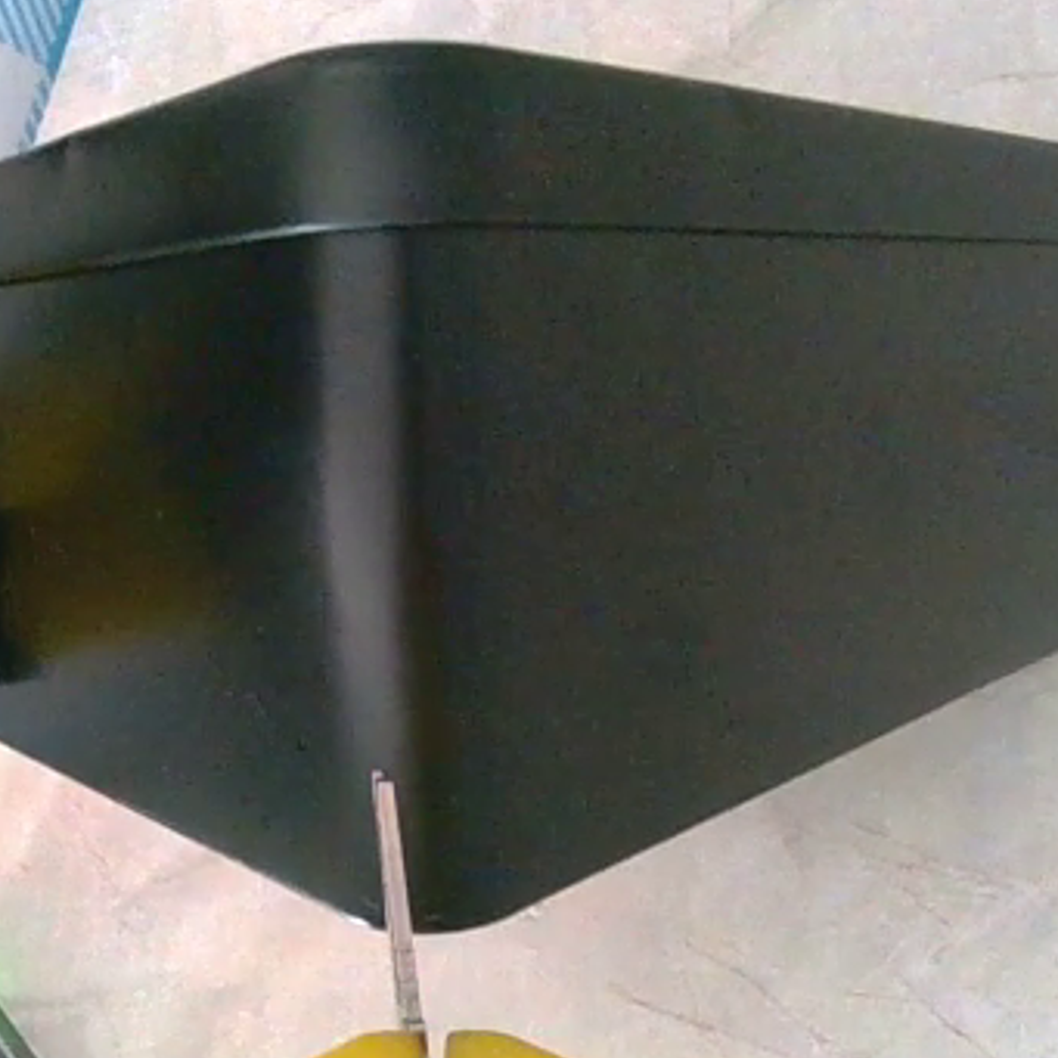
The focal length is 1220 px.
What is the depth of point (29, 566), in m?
0.169
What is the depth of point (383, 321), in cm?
11.0
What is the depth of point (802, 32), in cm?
31.1
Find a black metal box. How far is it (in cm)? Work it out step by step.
Location: (566, 445)
Opposite edges: (423, 926), (533, 61)
Size in pixels = √((533 − 423)² + (926 − 61)²) = 872 px
Real size ≈ 8.4 cm
Depth = focal length × real size ÷ size in pixels = 1220 × 8.4 ÷ 872 = 11.8 cm
